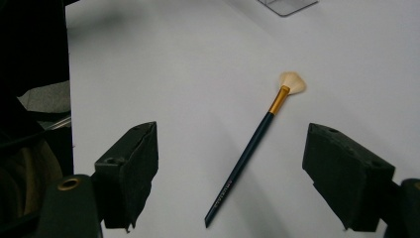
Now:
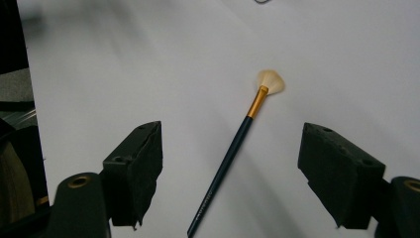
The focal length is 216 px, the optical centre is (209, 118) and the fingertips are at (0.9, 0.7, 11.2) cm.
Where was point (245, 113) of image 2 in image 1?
[266, 110]
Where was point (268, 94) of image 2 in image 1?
[290, 94]
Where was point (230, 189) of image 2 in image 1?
[244, 188]
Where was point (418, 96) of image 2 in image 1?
out of view
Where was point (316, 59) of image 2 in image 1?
[338, 63]
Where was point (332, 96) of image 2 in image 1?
[353, 97]
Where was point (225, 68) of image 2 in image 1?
[248, 71]
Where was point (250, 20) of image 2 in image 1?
[272, 30]
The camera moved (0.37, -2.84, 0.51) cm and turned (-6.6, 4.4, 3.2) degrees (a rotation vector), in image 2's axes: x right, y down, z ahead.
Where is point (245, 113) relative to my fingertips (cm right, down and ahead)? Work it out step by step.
Match in image 1: (266, 110)
Lens distortion: small
Corrected for the turn = (266, 110) rotated by (6.6, -4.4, -3.2) degrees = (248, 83)
Parallax in y = 83 - 113 = -30 px
Pixels from centre = 83 - 118 = -35 px
Depth = (focal length * move down - pixels from centre * move ahead) / parallax = (216 * (-2.84) - (-35) * 0.51) / (-30) = (-613.44 - (-17.85)) / (-30) = -595.59 / (-30) = 19.9 cm
Right of the camera = (x - centre x) * depth / focal length = (245 - 209) * 19.9 / 216 = 3.3 cm
Down from the camera = (y - centre y) * depth / focal length = (113 - 118) * 19.9 / 216 = -0.5 cm
Offset = (right, down, depth) - fingertips = (3.3, -0.5, 19.9) - (0.9, 0.7, 11.2) = (2.4, -1.2, 8.7) cm
If I closed now, would that point be between the fingertips? no
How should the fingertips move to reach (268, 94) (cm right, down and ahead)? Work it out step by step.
Match in image 1: (290, 94)
Lens distortion: small
Corrected for the turn = (290, 94) rotated by (6.6, -4.4, -3.2) degrees = (271, 65)
Parallax in y = 65 - 94 = -29 px
Pixels from centre = 65 - 118 = -53 px
Depth = (focal length * move down - pixels from centre * move ahead) / parallax = (216 * (-2.84) - (-53) * 0.51) / (-29) = (-613.44 - (-27.03)) / (-29) = -586.41 / (-29) = 20.2 cm
Right of the camera = (x - centre x) * depth / focal length = (268 - 209) * 20.2 / 216 = 5.5 cm
Down from the camera = (y - centre y) * depth / focal length = (94 - 118) * 20.2 / 216 = -2.2 cm
Offset = (right, down, depth) - fingertips = (5.5, -2.2, 20.2) - (0.9, 0.7, 11.2) = (4.6, -2.9, 9.0) cm
If I closed now, would that point be between the fingertips? no
